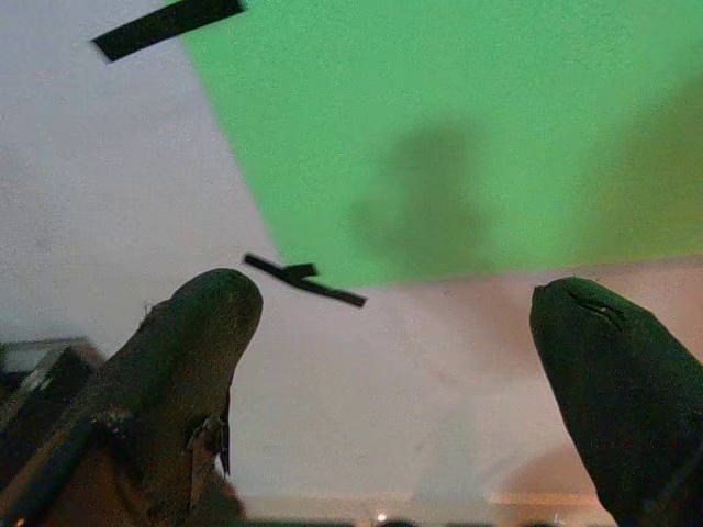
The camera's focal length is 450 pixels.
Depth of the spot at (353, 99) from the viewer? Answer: 28.3 centimeters.
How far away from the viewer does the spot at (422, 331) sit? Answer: 42.4 centimeters.
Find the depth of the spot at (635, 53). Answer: 24.8 centimeters.
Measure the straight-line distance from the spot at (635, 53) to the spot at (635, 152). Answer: 6.3 centimeters.
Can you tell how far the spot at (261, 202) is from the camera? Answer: 34.3 centimeters.
